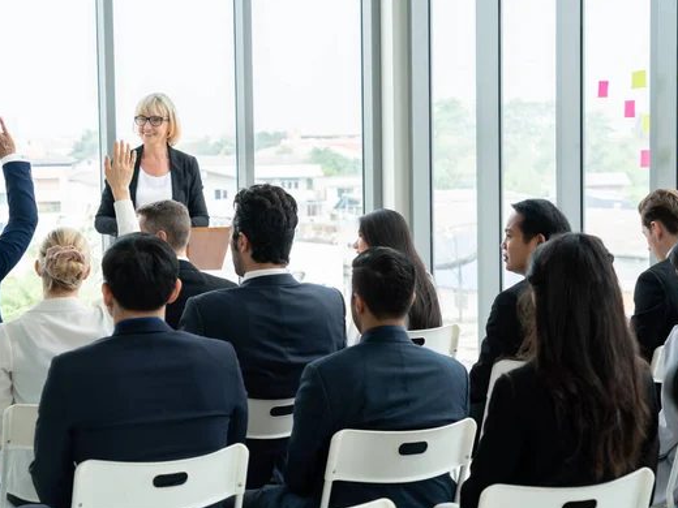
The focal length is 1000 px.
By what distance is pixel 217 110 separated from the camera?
21.3 ft

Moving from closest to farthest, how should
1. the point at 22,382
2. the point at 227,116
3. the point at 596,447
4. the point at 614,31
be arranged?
1. the point at 596,447
2. the point at 22,382
3. the point at 614,31
4. the point at 227,116

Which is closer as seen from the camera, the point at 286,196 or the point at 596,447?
the point at 596,447

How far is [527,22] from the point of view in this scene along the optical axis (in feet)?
19.1

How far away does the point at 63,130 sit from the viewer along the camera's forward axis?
19.7 ft

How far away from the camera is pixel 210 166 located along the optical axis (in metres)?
6.51

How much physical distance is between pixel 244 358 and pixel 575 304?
119cm

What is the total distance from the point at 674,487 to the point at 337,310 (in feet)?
3.73

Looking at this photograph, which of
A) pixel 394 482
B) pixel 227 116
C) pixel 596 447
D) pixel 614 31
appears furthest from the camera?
pixel 227 116

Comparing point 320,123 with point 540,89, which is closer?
point 540,89

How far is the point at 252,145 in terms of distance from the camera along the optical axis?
6.57m

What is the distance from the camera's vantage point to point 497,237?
6.11 m

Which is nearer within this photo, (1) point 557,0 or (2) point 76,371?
(2) point 76,371

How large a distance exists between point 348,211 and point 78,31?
2.15 m

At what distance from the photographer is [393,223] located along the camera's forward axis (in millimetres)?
4176

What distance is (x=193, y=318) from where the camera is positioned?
300 cm

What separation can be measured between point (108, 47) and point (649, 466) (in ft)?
15.0

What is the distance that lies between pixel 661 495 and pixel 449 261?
3.73m

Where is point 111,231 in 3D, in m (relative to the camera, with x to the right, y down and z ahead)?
(-1.17, -0.12, 5.16)

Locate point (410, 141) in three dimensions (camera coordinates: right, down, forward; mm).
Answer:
(482, -766, 6816)

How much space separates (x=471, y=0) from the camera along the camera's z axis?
6.26 meters

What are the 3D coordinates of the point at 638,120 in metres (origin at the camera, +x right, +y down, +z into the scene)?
(1.54, -0.69, 5.16)

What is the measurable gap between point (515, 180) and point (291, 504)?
376cm
